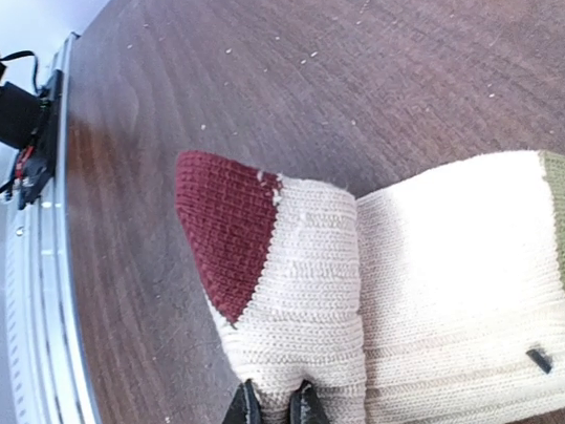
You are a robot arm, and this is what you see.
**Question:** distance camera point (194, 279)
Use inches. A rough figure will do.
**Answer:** Approx. 5 in

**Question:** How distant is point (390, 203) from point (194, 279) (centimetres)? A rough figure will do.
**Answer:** Approx. 8 cm

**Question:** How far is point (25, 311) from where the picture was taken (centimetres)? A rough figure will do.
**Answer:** Approx. 22 cm

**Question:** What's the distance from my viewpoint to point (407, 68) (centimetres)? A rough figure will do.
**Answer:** Approx. 11 cm

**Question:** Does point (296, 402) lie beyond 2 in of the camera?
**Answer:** Yes

